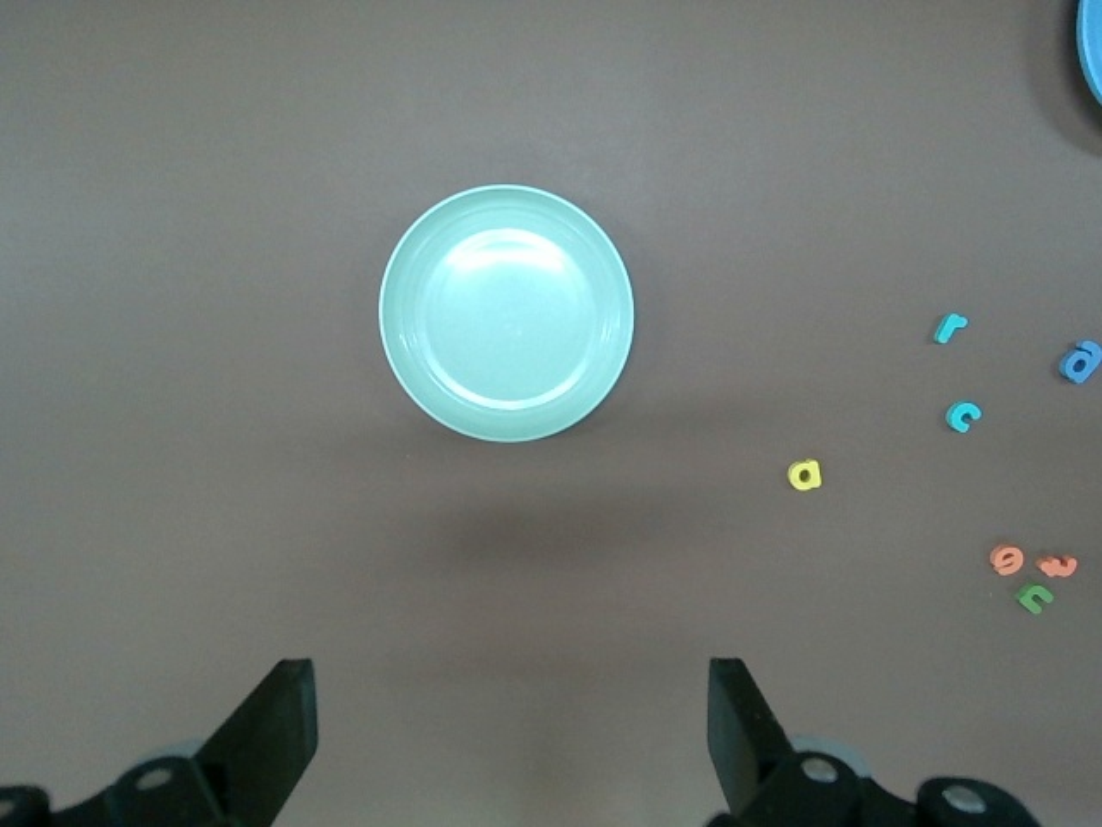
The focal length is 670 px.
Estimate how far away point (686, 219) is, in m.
0.526
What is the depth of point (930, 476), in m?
0.571
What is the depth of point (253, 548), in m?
0.576
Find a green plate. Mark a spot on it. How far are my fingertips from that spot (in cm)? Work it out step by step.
Where the fingertips would meet: pixel (514, 673), depth ≈ 16.4 cm
Green plate: pixel (507, 314), depth ≈ 53.2 cm
Ahead = object depth - fingertip depth = 53.2 - 16.4 = 36.8 cm
Right of the fingertips ≈ -2.9 cm
Down from the fingertips ≈ -14.7 cm
Distance = √(ahead² + right² + down²) = √(36.8² + (-2.9)² + (-14.7)²) = 39.7 cm
